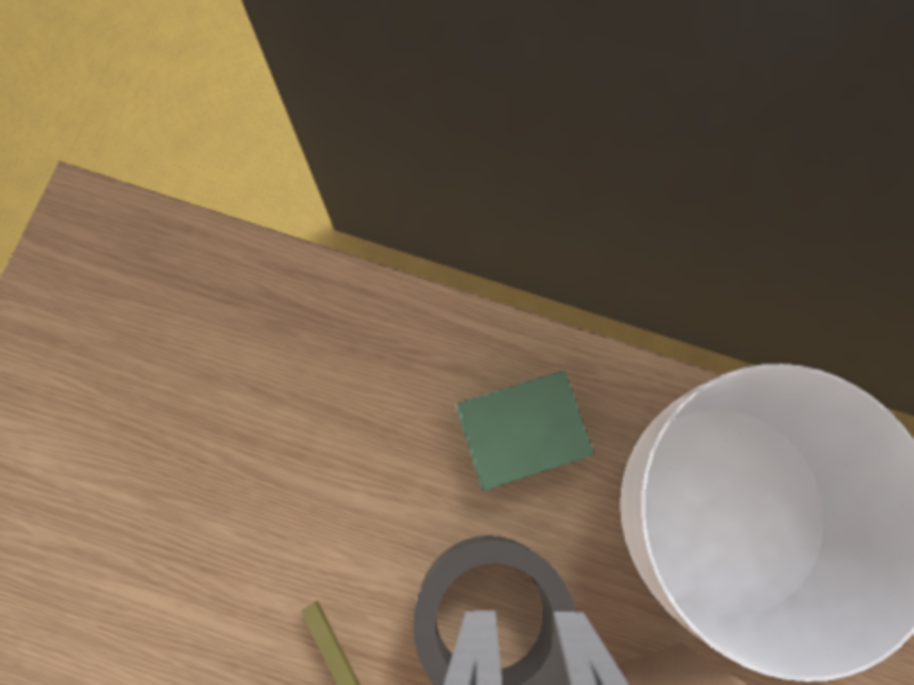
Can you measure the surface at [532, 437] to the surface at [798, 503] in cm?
20.4
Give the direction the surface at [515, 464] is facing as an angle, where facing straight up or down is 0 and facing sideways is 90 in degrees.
0
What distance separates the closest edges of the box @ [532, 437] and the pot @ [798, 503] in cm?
2.3
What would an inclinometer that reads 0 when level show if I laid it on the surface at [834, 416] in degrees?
83
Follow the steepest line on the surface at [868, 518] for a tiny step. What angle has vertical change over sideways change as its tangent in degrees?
79
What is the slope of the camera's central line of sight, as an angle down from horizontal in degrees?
78
